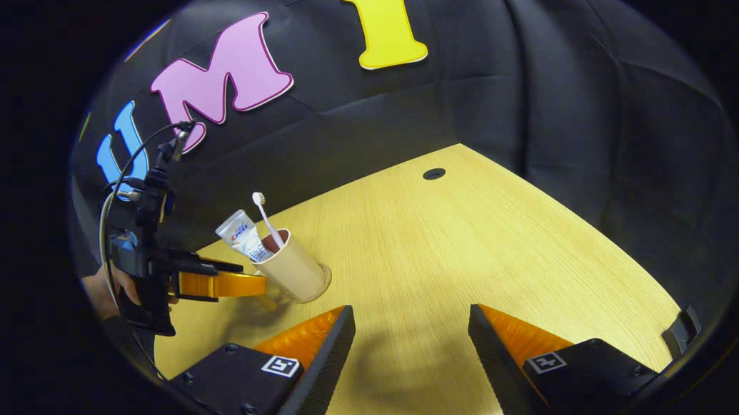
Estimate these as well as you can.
<question>how far away is the cup at (293,272) from the camera in this shot
Answer in centimeters. Digits only.</question>
<answer>28.6</answer>
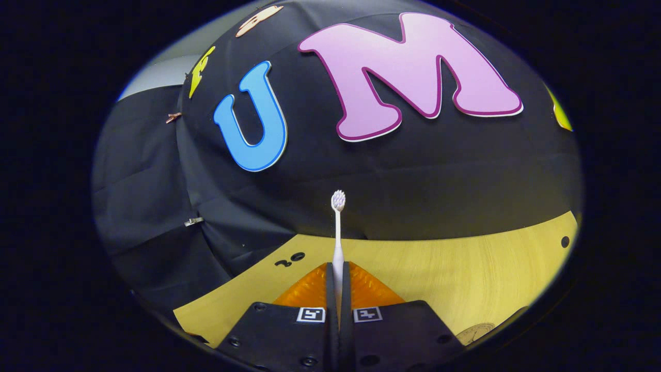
<question>how far away is the surface at (270,173) from the camera in this shot
Answer in centimeters. Digits only.</question>
<answer>45.8</answer>
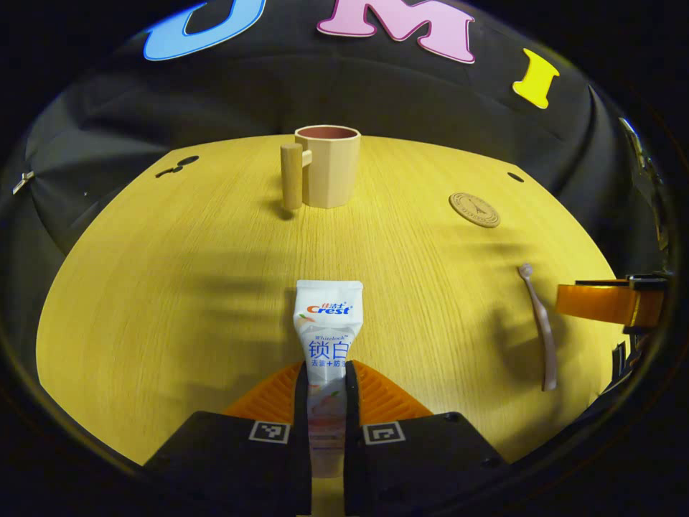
<question>how far away is the round cork coaster at (474,210) from the camera in this shot
Answer in centimeters. Digits only.</question>
<answer>32.4</answer>
